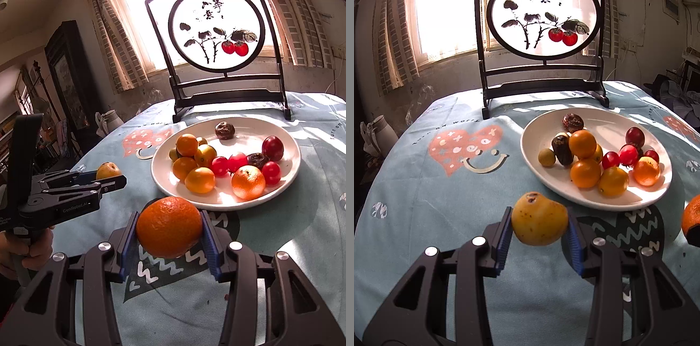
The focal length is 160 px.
**Question:** Which is at less depth: the round white ceramic plate at (535, 128) or the speckled yellow loquat-like fruit at (539, 222)? Tell me briefly.
**Answer:** That would be the speckled yellow loquat-like fruit.

**Question:** Which is at less depth: the spot at pixel (548, 53) or the spot at pixel (520, 180)? Tell me briefly.
**Answer:** That would be the spot at pixel (520, 180).

**Question:** Which is at less depth: the spot at pixel (399, 155) or the spot at pixel (458, 117)? Tell me briefly.
**Answer:** That would be the spot at pixel (399, 155).

**Question:** What's the z-distance of the spot at pixel (528, 87) from the camera? Tell me briefly.
**Answer:** It's 16.6 inches away.

**Question:** What's the depth to the spot at pixel (487, 102)? Tell me briefly.
**Answer:** Estimated at 16.2 inches.

